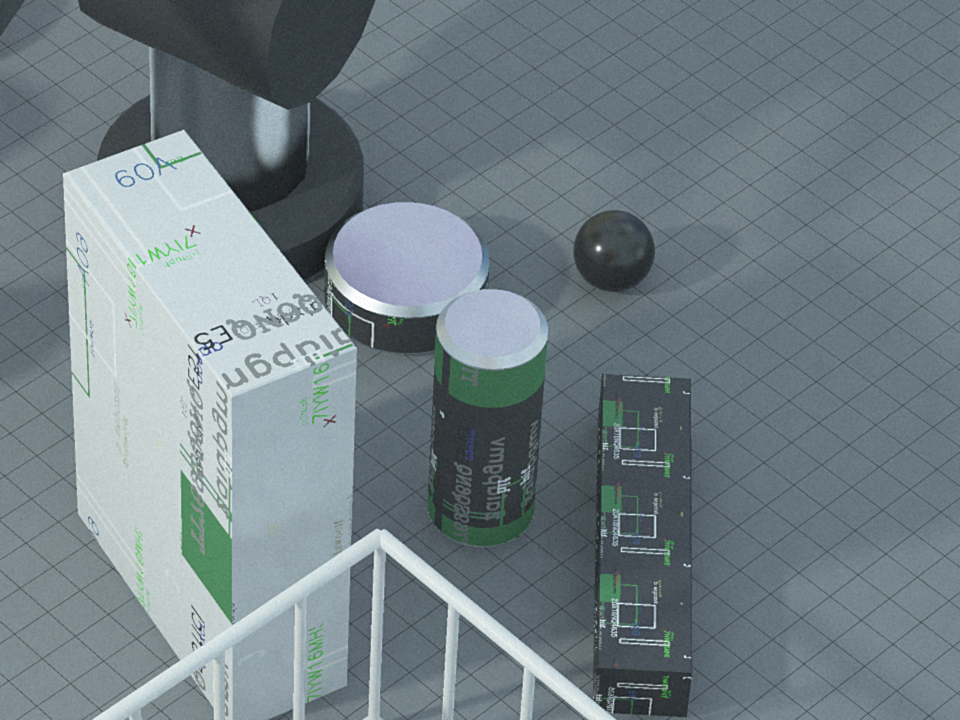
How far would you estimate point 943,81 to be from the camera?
2215 mm

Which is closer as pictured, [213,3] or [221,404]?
[221,404]

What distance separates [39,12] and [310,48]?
29.2cm

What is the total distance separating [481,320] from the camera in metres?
1.88

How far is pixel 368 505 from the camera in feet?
6.48

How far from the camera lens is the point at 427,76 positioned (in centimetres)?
220.0

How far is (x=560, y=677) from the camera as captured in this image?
1721 mm

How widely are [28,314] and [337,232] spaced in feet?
0.54

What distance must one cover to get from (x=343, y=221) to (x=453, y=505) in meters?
0.21

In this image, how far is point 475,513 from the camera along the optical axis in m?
1.94

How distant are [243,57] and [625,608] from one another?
331mm

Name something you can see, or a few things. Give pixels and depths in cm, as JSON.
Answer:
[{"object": "box", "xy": [208, 418], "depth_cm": 174.0}, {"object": "can", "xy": [486, 417], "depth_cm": 188.7}]

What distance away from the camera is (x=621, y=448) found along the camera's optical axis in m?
1.96

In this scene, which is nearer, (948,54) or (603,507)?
(603,507)

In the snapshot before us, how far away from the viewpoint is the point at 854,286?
209.8cm

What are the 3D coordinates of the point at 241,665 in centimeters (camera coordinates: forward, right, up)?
(183.6, -11.0, -14.1)

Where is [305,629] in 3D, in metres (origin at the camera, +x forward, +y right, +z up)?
(1.772, -0.078, -0.120)

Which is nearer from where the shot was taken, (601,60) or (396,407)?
(396,407)
